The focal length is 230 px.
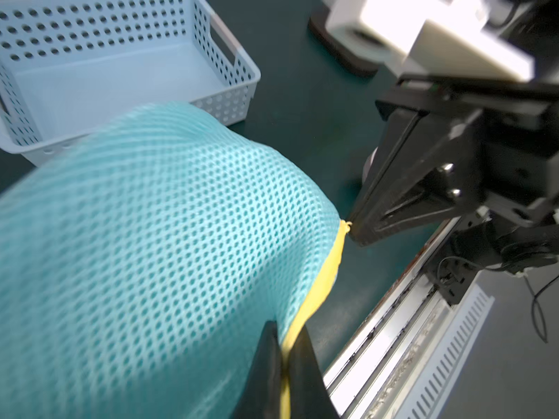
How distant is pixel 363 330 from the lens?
12.80 inches

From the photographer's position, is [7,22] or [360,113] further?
[360,113]

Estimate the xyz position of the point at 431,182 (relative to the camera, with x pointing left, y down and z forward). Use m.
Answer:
(-0.088, -0.015, 0.133)

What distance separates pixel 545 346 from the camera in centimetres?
38.7

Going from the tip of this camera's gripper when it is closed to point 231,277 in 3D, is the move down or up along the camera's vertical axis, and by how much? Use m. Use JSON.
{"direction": "up", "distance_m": 0.021}

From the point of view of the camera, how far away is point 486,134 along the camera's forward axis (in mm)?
112

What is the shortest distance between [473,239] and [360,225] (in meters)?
0.350

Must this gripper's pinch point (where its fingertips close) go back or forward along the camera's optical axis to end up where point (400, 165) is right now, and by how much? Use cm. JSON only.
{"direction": "forward", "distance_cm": 2.9}

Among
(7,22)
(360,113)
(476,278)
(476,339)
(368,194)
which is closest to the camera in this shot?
(368,194)

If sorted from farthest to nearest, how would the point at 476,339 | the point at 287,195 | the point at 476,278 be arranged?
the point at 476,278, the point at 476,339, the point at 287,195

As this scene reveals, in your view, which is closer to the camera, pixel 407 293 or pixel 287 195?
pixel 287 195

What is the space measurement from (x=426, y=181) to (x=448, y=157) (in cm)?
2.3

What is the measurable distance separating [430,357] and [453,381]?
0.131 feet

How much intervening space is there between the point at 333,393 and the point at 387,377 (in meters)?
0.077

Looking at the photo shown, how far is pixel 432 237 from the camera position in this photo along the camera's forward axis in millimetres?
415

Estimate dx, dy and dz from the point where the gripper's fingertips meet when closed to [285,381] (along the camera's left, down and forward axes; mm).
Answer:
(0, 3, -21)

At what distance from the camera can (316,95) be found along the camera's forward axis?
1.569 feet

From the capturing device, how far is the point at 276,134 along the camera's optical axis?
1.354ft

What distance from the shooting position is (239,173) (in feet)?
0.353

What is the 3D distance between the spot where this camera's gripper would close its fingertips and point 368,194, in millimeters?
87

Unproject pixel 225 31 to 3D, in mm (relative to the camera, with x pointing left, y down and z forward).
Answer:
(83, -259, 360)

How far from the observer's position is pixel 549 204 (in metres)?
0.111

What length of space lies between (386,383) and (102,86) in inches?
22.08

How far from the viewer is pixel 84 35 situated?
34.4 centimetres

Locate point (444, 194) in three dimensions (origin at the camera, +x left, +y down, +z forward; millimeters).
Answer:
(-94, -8, 131)

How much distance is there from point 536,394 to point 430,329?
0.187m

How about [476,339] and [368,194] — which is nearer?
[368,194]
